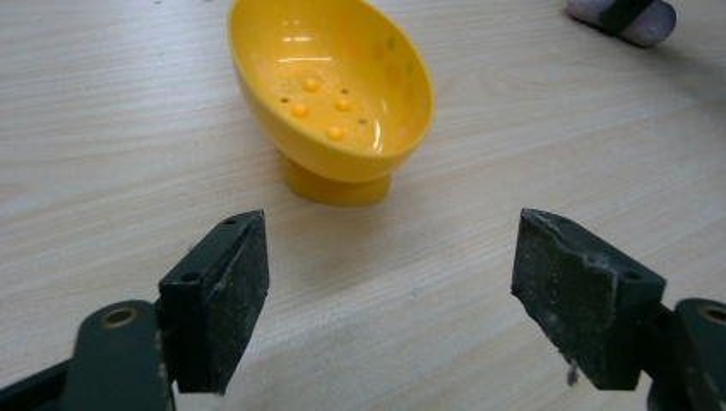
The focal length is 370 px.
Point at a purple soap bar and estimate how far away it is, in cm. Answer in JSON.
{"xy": [649, 29], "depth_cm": 32.7}
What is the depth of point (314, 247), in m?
0.161
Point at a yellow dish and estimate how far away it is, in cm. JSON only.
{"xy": [334, 76], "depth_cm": 19.1}
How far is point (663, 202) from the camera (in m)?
0.219
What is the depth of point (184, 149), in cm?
18.0
